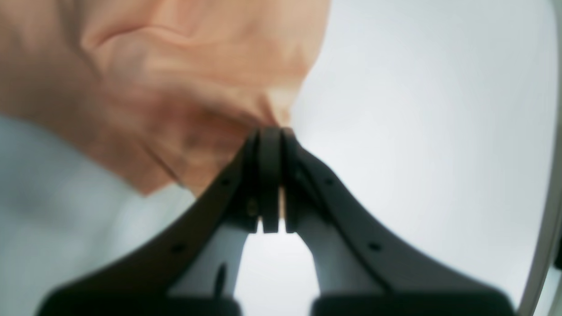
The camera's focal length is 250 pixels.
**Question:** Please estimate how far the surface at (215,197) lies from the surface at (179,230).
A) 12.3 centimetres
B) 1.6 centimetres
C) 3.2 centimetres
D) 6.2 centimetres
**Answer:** B

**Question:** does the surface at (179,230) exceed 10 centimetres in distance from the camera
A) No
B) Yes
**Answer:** A

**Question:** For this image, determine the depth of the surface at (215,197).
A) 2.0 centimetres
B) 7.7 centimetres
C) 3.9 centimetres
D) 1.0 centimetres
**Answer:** B

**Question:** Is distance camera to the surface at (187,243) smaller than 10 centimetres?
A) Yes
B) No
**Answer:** A

